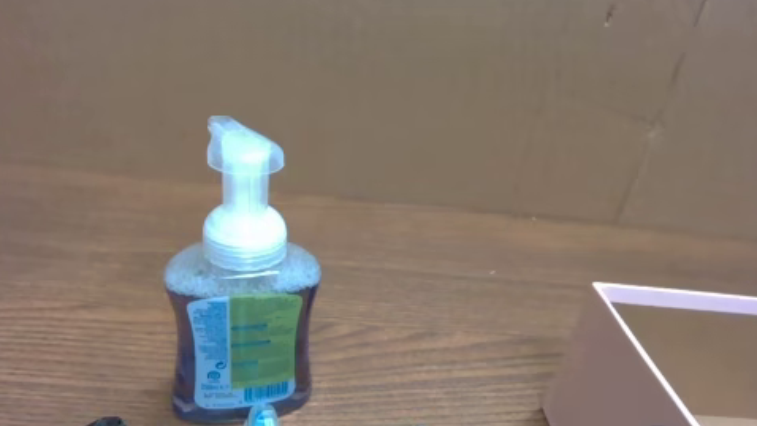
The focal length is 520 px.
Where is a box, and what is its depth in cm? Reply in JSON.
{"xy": [756, 372], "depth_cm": 34.6}
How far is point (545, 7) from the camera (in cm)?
52.3
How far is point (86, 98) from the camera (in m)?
0.530
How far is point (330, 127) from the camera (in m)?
0.568
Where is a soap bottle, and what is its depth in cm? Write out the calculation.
Pixel: (243, 277)
Edges: (165, 270), (319, 270)
Span in the image = 319 - 165 = 154 px
Physical span ≈ 7.9 cm
Depth = focal length · physical span / span in the image = 520 · 7.9 / 154 = 26.7 cm
